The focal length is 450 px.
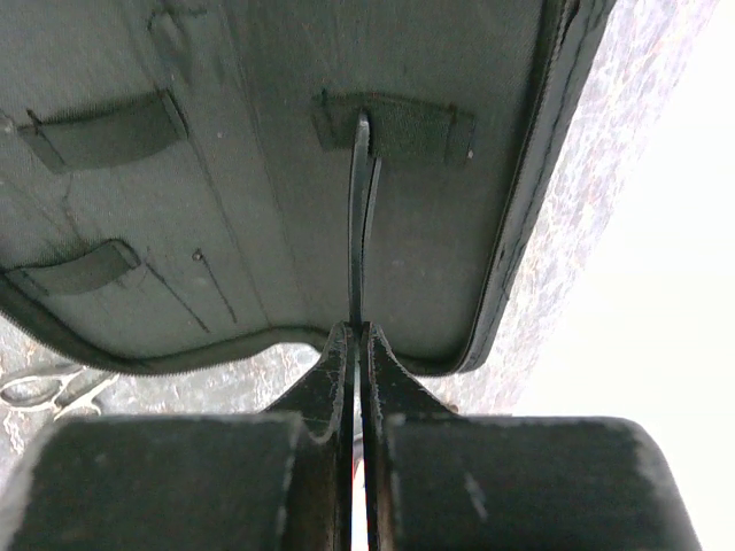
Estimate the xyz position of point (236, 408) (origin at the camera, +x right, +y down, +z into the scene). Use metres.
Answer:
(-0.091, 0.092, 0.314)

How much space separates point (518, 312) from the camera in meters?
0.474

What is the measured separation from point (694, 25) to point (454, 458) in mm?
504

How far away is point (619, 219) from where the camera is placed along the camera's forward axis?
49.5 cm

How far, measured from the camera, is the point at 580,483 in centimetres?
3.2

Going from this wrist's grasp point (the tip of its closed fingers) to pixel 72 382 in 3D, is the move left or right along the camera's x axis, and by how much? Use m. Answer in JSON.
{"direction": "left", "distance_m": 0.154}

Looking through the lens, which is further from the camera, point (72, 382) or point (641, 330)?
point (641, 330)

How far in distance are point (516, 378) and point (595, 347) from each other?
10.2 cm

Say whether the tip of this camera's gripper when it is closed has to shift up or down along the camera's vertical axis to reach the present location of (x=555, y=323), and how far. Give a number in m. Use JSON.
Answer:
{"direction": "down", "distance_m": 0.036}

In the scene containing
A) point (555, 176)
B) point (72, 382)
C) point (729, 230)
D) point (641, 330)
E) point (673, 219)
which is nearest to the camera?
point (72, 382)

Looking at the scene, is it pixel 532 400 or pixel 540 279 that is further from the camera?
pixel 532 400

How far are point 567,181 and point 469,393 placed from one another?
0.250m

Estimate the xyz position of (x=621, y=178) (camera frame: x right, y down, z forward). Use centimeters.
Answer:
(26.0, -9.9, 45.0)

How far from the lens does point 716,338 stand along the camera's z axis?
0.440 meters

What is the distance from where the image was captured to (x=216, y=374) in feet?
0.949

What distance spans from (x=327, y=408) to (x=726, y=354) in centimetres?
50.6

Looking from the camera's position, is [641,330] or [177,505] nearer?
[177,505]

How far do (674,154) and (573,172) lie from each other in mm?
143

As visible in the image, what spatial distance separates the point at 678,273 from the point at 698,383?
0.115 m

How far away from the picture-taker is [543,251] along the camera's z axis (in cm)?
43.9

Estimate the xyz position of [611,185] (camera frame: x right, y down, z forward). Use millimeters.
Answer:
(247, -92, 447)

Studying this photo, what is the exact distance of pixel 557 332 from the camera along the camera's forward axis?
1.820ft

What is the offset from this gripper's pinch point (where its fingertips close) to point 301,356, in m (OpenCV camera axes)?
(-0.044, 0.037, 0.175)

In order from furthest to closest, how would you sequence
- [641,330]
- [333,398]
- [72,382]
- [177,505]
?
1. [641,330]
2. [72,382]
3. [333,398]
4. [177,505]

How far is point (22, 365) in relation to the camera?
218 mm

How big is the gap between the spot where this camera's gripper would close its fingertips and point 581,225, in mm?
384

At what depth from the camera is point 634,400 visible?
0.513m
